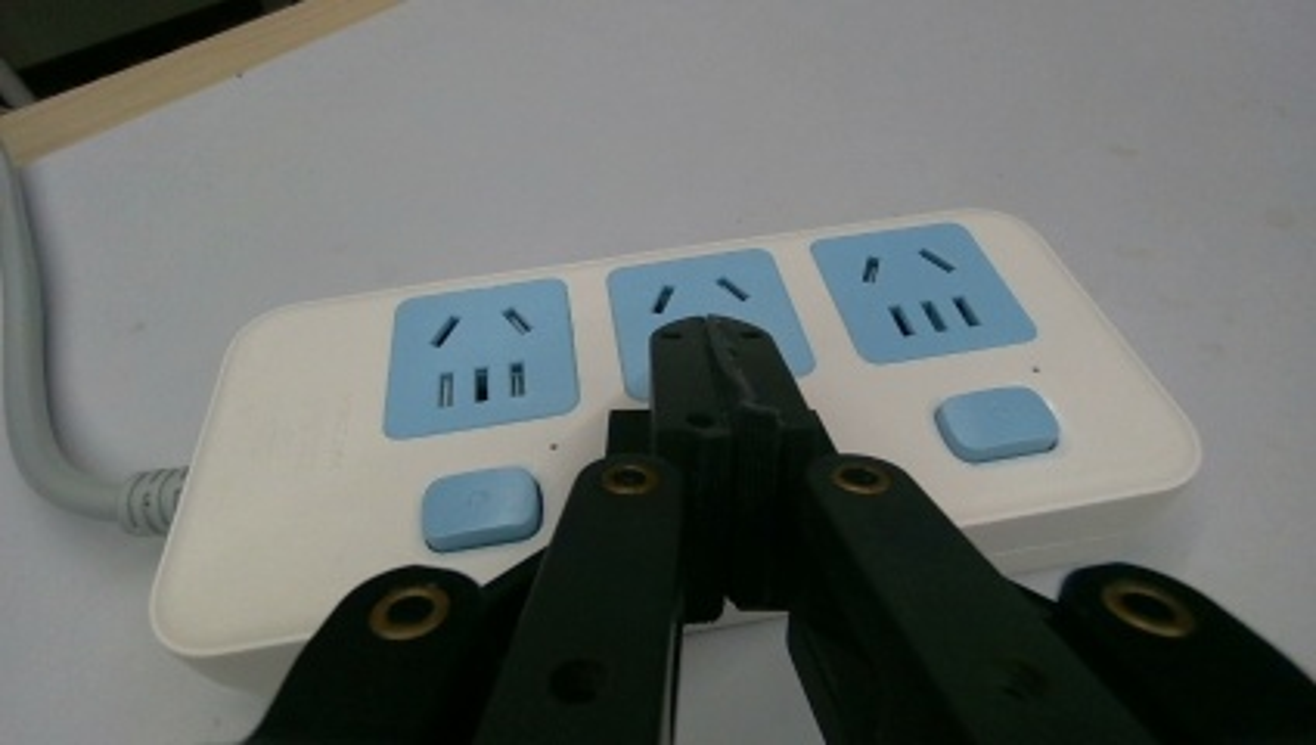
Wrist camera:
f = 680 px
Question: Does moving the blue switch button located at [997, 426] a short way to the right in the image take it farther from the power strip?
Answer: yes

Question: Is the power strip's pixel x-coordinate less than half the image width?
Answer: yes

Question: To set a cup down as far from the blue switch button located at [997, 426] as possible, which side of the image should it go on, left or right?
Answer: left

